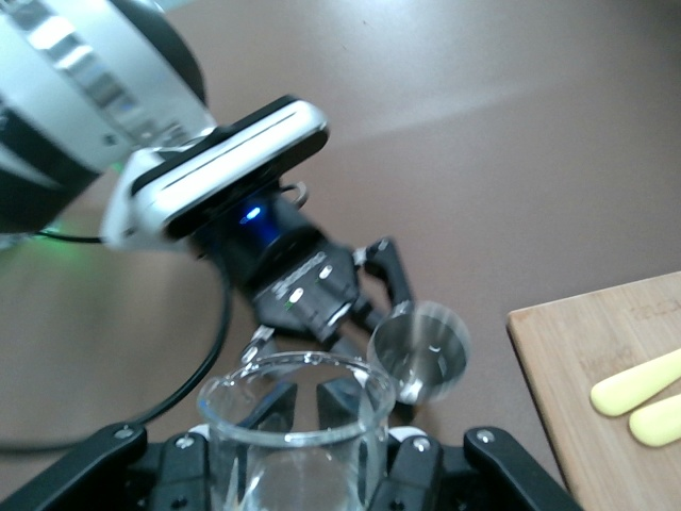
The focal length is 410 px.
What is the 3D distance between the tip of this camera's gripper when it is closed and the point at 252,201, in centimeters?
12.5

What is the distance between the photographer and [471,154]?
0.47 m

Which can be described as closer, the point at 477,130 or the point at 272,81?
the point at 477,130

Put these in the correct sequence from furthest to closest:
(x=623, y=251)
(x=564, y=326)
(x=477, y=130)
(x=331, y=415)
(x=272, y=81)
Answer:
(x=272, y=81), (x=477, y=130), (x=623, y=251), (x=564, y=326), (x=331, y=415)

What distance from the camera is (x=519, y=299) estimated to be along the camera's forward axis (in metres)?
0.35

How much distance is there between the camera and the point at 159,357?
43.9 cm

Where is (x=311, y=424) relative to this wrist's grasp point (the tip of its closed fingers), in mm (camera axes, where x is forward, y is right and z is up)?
(-17, -1, 0)

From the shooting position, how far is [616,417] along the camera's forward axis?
0.887 ft

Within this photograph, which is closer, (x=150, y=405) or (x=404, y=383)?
(x=404, y=383)

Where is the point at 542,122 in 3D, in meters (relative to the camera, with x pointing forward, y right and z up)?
(0.464, 0.225, 0.152)

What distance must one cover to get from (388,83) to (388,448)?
0.57 metres

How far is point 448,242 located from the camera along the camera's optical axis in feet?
1.35

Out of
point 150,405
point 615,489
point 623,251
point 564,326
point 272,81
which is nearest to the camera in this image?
point 615,489

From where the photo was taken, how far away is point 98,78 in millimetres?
214

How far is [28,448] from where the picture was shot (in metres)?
0.42

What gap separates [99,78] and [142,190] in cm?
6.7

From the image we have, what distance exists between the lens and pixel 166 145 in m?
0.25

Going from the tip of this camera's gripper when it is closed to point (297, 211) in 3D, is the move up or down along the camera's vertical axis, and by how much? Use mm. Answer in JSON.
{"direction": "up", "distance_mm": 88}

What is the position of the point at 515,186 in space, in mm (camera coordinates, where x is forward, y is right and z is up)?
(425, 178, 73)

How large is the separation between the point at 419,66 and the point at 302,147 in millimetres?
448

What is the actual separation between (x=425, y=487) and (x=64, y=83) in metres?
0.25

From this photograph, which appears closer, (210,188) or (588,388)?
(210,188)

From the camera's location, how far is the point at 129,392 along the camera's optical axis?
0.42 metres

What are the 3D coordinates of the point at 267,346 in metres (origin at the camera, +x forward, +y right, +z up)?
(0.250, -0.046, -0.054)

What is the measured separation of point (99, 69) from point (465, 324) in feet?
1.04

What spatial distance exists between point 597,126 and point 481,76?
0.558 ft

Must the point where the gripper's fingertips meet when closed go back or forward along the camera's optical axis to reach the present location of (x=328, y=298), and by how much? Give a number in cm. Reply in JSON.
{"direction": "forward", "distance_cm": 8.3}
